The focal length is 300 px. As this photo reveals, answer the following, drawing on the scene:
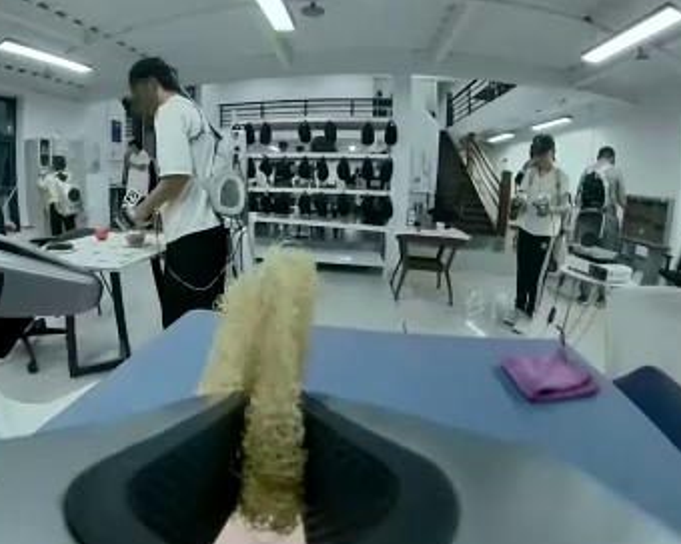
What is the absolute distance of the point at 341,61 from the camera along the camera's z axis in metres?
3.247

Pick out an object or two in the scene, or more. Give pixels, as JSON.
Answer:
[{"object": "sponge", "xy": [267, 341]}]

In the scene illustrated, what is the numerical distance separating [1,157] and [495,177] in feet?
25.647

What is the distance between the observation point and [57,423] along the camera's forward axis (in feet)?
0.767

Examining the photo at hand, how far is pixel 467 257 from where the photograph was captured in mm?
4087

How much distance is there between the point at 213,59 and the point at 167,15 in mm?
1258

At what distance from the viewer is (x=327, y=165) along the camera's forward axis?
10.788ft

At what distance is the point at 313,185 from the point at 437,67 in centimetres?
208.9

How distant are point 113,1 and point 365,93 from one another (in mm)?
3484

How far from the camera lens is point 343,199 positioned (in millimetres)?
3412

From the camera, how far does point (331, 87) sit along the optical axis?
13.410 feet

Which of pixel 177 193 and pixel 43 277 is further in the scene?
pixel 177 193

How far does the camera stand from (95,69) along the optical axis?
264.8cm

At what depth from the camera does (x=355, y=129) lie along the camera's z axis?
10.537ft

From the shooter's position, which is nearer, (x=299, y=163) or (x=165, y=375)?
(x=165, y=375)

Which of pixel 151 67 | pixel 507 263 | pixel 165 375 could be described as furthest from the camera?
pixel 507 263

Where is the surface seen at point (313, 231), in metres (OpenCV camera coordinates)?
(-0.362, -0.565, 4.124)

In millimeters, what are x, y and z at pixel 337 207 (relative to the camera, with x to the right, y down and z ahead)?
(-22, -750, 3455)
